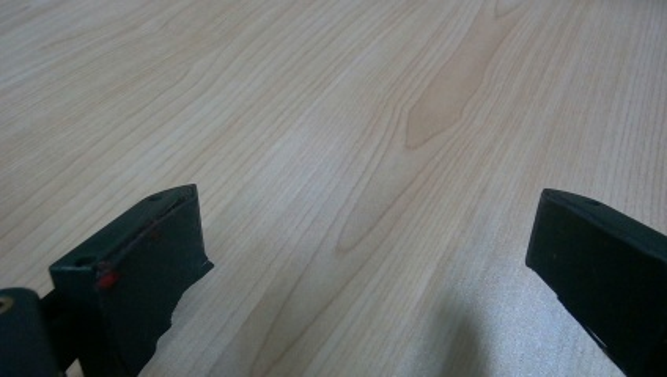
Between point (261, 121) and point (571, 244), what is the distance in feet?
0.44

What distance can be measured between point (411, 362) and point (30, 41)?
280 millimetres

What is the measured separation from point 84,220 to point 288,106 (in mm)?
102

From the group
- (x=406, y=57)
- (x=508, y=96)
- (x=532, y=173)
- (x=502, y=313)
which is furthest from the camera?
(x=406, y=57)

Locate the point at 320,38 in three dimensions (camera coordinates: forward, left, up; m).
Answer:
(0.206, 0.008, 0.091)

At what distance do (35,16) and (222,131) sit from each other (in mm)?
185

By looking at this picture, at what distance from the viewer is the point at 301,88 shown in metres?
0.18

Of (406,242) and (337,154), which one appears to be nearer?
(406,242)

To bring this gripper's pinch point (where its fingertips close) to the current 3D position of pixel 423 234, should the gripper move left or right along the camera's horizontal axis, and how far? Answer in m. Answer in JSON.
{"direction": "right", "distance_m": 0.025}

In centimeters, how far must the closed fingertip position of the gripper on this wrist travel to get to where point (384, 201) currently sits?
2.7

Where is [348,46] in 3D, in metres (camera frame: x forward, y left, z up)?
(0.200, -0.009, 0.084)

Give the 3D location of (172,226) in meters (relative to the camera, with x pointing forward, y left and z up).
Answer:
(0.072, 0.034, -0.008)

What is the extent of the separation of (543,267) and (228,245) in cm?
10.2

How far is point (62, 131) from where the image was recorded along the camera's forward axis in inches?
6.55

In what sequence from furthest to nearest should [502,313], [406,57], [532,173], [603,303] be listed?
[406,57], [532,173], [502,313], [603,303]

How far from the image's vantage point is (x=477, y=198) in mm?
138

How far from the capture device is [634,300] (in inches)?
2.45

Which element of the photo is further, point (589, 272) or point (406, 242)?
point (406, 242)

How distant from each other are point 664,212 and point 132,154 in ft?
0.74

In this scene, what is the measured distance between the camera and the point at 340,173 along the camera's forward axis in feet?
0.48

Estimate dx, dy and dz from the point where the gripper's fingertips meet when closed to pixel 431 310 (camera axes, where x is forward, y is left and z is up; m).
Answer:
(0.000, -0.023, -0.033)

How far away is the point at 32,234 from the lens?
134 millimetres

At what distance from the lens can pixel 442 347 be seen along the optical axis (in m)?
0.11

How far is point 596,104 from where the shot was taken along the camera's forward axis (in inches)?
6.60

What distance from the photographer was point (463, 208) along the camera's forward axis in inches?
5.34

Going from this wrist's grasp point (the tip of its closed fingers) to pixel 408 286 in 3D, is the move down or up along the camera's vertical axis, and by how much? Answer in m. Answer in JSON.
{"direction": "down", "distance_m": 0.027}

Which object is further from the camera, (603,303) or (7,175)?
(7,175)
